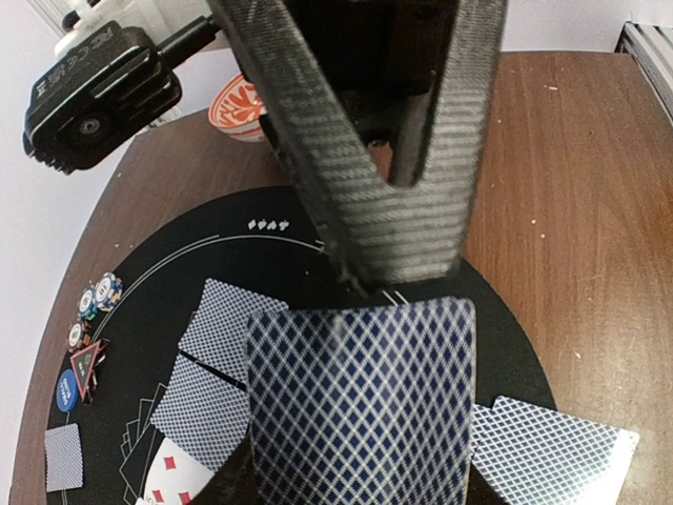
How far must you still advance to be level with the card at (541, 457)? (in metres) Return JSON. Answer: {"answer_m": 0.026}
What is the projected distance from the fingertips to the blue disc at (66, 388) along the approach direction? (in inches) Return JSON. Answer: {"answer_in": 5.3}
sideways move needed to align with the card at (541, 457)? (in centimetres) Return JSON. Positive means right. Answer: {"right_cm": 9.7}
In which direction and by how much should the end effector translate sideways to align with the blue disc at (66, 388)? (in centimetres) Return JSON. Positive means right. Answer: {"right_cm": -30.3}
